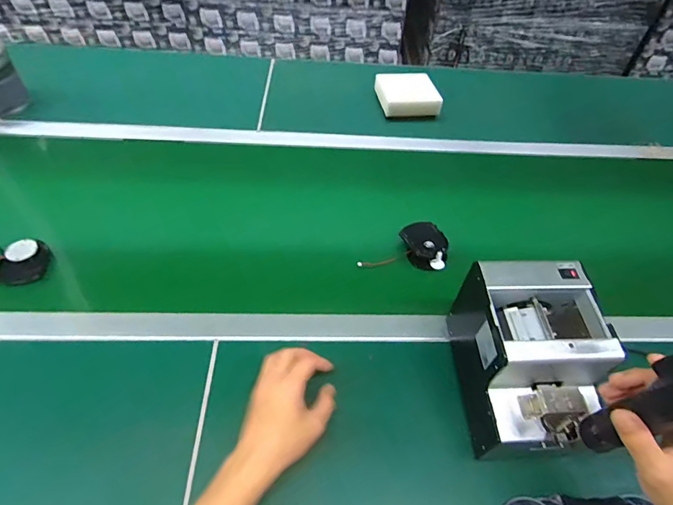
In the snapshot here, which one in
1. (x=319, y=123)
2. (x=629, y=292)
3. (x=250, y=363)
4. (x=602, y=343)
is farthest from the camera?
(x=629, y=292)

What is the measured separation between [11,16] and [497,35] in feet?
7.698

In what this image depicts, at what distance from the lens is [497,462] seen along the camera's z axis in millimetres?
466

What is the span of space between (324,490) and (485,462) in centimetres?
18.1

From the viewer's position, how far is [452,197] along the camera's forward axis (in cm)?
120.4

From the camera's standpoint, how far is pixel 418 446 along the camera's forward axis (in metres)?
0.475

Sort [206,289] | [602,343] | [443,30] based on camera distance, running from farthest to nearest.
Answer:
[443,30] → [206,289] → [602,343]

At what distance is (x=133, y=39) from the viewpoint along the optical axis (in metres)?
2.157

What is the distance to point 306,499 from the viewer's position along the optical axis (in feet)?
1.432

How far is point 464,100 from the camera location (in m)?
1.239

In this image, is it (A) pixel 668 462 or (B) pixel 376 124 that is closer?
(A) pixel 668 462

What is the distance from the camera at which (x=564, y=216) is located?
1.097 meters

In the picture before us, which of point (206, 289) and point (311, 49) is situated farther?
point (311, 49)

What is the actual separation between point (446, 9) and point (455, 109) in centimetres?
109.9

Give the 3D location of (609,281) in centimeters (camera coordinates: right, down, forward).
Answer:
(74.3, 8.0, 112.0)

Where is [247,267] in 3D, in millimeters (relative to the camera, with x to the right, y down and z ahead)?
(-146, 24, 695)

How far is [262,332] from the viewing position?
567 millimetres

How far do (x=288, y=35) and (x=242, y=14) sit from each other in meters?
0.229

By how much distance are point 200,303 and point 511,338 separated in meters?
0.467

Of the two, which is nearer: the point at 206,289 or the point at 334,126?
the point at 206,289

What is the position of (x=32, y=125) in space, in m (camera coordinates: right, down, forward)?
(-0.622, -0.259, 0.887)

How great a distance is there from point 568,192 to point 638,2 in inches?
74.36

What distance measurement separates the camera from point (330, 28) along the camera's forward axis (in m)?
2.063
